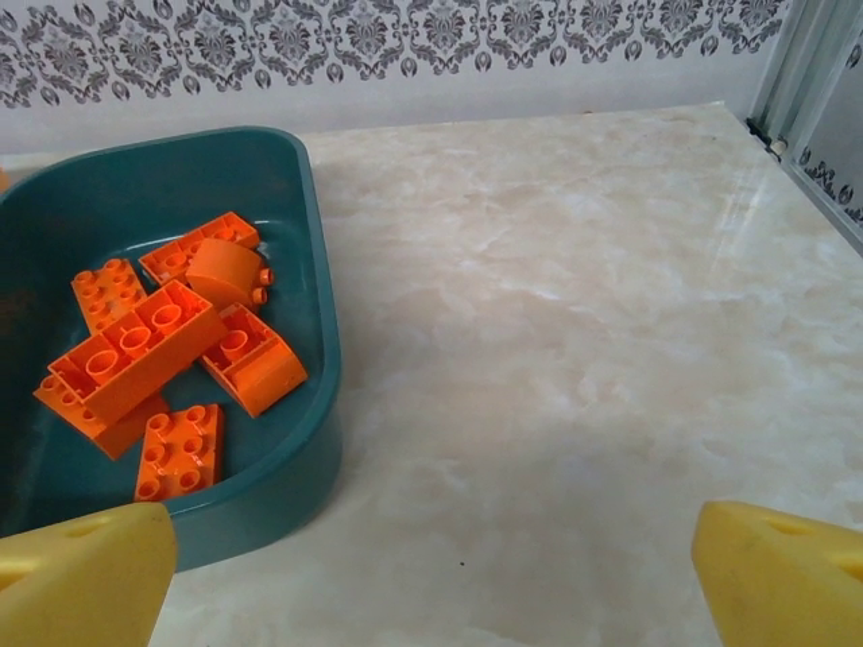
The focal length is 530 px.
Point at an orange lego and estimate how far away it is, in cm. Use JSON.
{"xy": [256, 367], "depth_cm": 24.2}
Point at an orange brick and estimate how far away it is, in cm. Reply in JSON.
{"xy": [109, 290], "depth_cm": 28.5}
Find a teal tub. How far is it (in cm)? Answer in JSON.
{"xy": [95, 208], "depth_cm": 31.3}
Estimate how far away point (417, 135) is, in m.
0.43
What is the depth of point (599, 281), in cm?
29.9
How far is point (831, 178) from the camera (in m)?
0.40
